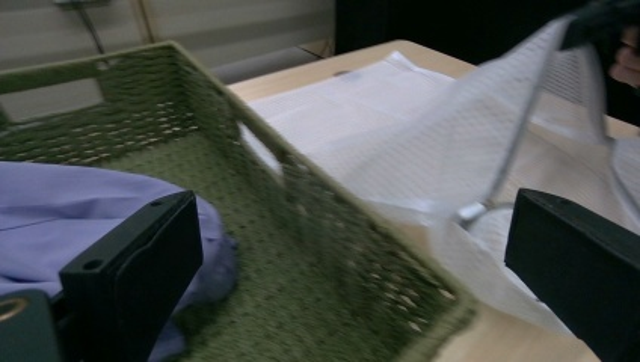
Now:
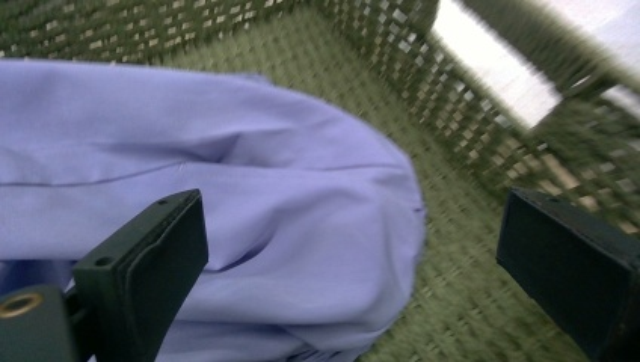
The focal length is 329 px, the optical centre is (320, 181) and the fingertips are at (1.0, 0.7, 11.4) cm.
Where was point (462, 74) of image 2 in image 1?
[256, 162]
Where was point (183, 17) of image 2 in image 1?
[99, 142]
